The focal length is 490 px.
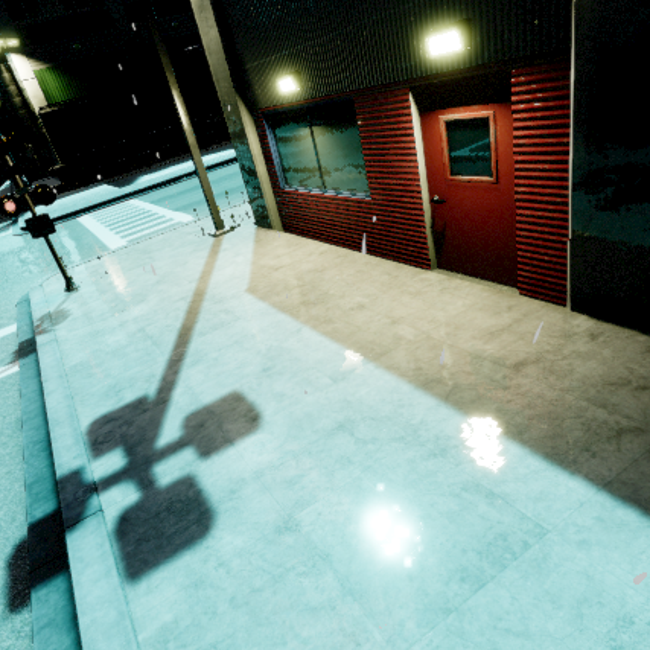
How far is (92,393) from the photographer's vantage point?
609 centimetres

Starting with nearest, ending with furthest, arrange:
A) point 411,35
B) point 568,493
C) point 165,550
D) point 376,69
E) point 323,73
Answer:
point 568,493 < point 165,550 < point 411,35 < point 376,69 < point 323,73

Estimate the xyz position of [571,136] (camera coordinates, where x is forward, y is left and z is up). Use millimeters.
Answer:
(4613, -2203, 1688)

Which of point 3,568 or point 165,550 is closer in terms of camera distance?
point 165,550

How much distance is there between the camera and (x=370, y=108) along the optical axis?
6.99m

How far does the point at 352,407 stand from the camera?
15.4 feet

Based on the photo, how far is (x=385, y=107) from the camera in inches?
265

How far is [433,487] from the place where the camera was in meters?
3.62

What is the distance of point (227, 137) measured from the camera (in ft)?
124

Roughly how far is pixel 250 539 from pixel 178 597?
2.01ft

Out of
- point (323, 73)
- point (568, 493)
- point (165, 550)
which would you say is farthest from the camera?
point (323, 73)

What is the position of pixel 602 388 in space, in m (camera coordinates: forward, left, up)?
(4.20, -2.30, -0.54)

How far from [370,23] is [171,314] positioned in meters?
5.02

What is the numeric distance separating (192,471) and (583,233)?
4.33 m

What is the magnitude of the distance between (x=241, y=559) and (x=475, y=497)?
173cm

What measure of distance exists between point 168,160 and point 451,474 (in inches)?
1394

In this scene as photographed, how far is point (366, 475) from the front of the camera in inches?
152

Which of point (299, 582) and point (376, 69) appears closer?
point (299, 582)

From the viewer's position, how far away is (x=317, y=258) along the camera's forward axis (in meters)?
8.72

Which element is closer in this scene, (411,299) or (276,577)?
(276,577)

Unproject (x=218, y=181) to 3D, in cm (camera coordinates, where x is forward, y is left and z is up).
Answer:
(2133, 472, 622)

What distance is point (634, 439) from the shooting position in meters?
3.66

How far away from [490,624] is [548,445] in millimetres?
1520
